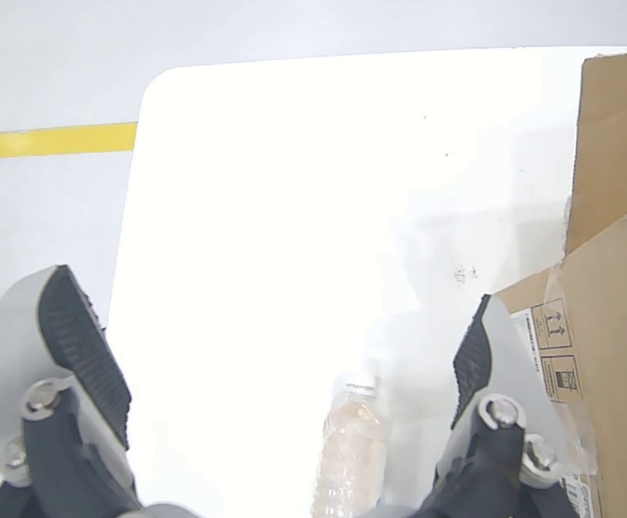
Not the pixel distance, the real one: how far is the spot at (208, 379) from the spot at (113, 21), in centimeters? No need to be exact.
around 146 centimeters
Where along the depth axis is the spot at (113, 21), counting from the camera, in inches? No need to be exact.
around 53 inches
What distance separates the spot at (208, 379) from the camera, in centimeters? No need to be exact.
around 43 centimeters
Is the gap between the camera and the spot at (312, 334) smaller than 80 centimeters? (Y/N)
Y
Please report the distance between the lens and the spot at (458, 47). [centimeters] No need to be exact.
around 120 centimeters
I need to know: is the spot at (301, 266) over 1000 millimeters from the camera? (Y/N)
N
